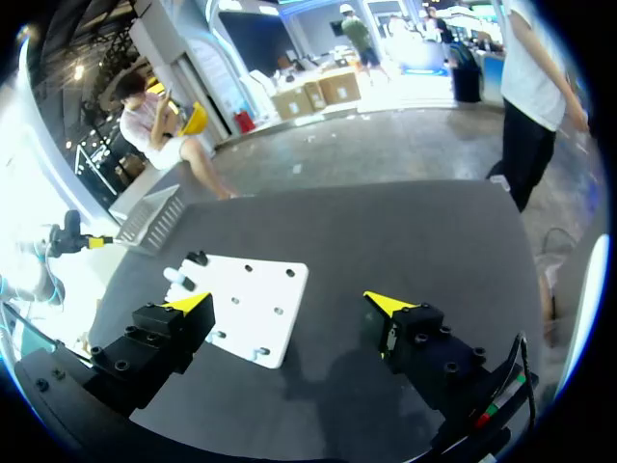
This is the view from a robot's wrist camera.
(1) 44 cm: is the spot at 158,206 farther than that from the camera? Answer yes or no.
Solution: yes
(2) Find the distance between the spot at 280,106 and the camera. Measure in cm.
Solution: Depth: 265.8 cm.
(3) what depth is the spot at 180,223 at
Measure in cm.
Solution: The spot at 180,223 sits about 55.8 cm away.
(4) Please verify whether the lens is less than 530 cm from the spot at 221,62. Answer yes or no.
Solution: yes
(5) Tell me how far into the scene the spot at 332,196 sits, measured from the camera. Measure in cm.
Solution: The depth is 38.5 cm.
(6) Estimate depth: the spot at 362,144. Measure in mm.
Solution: About 1821 mm from the camera.
